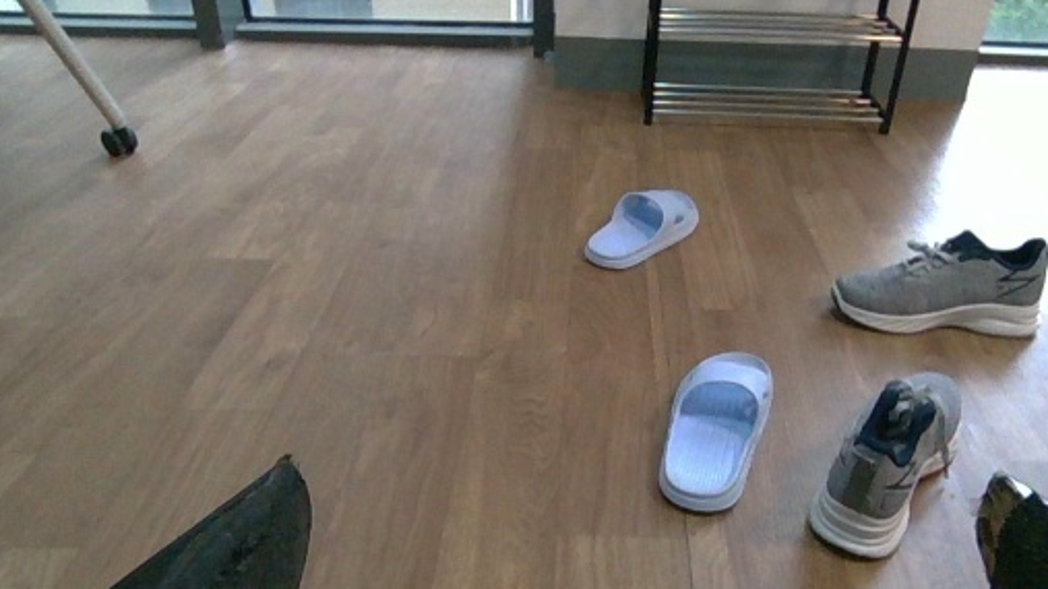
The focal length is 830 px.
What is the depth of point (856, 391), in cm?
93.0
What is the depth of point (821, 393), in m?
0.93
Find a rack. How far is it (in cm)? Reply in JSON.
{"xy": [668, 96], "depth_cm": 183.3}
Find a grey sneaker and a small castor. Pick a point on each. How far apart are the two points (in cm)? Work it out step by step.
Grey sneaker: pixel (958, 282), depth ≈ 99.8 cm
Small castor: pixel (120, 141), depth ≈ 152.5 cm
Offset in the image plane ≈ 133.4 cm
Depth offset = 152.5 − 99.8 = 52.7 cm
Total distance = √(offset in the image plane² + depth offset²) = √(133.4² + 52.7²) = 143.4 cm
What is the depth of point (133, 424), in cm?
87.9
